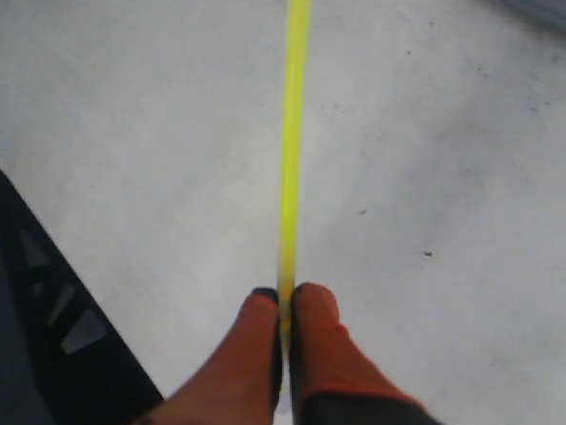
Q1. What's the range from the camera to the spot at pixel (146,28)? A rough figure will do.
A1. 13 inches.

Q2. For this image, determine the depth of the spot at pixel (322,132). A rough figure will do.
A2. 11 inches.

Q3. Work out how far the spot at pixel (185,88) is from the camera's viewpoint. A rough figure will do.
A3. 12 inches.

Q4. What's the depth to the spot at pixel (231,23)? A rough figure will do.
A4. 12 inches.

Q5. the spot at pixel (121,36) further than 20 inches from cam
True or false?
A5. False.

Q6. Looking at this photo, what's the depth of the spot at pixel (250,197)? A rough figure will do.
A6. 11 inches.

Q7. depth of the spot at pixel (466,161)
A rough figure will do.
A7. 9 inches.

